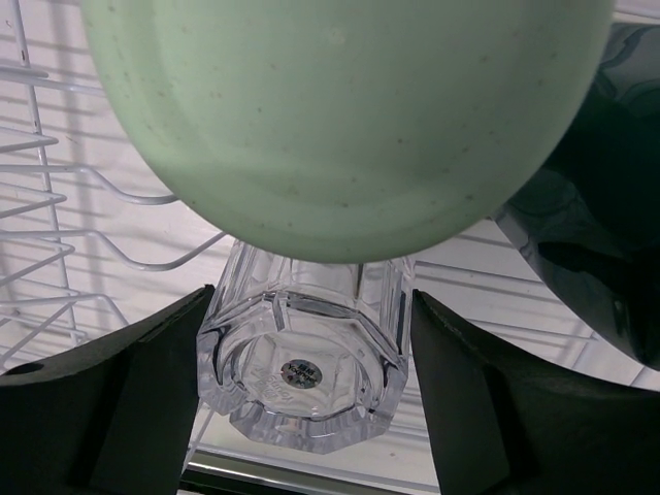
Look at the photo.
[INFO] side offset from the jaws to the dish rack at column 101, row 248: left 136 millimeters
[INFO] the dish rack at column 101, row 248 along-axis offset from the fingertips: 77 millimeters
